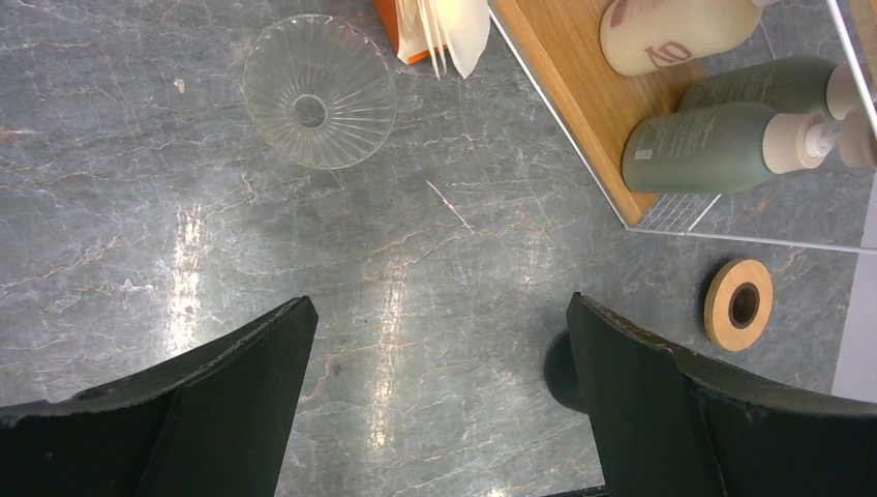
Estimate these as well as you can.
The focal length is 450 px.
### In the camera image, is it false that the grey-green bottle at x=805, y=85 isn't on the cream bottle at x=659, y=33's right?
yes

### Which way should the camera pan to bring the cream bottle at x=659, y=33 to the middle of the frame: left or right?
right

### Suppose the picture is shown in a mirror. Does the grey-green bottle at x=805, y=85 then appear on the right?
no

